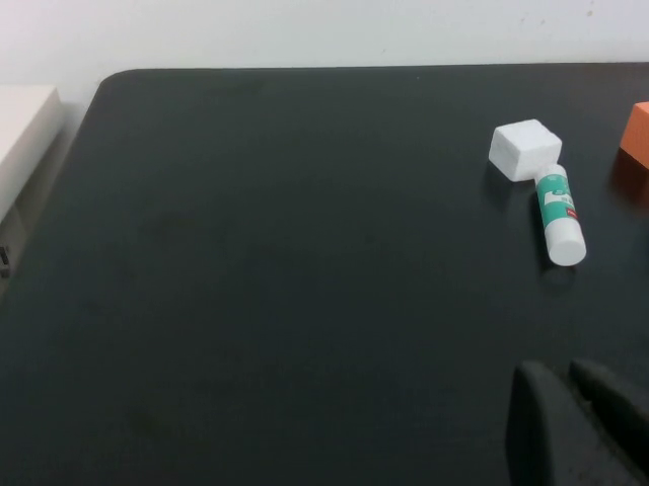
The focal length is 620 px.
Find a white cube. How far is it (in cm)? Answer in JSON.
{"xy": [525, 148], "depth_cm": 43.0}
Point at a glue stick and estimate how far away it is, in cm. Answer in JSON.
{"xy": [558, 216], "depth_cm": 38.3}
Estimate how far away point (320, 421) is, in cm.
28.1
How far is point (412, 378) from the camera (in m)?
0.302
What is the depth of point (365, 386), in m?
0.297
